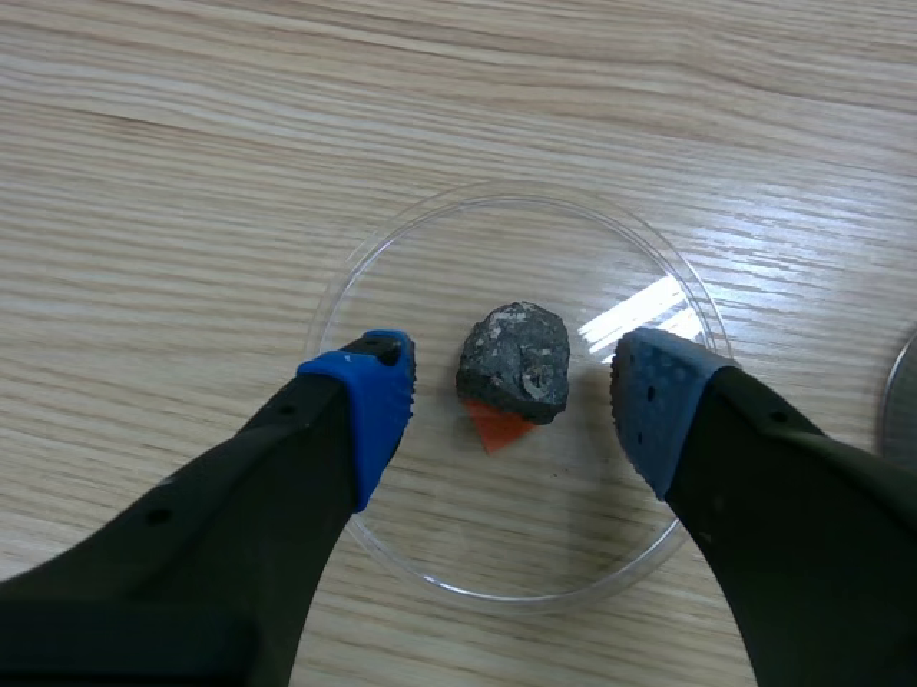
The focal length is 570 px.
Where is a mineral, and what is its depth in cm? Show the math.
Location: (515, 362)
Edge pixels: (502, 411), (538, 306)
Span in pixels = sqrt((538 - 502)**2 + (411 - 306)**2) = 111 px
Real span ~ 2.3 cm
Depth = focal length * real span / span in pixels = 570 * 2.3 / 111 = 11.8 cm
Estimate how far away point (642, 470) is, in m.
0.126
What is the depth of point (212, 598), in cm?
6.8
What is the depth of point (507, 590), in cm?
12.1
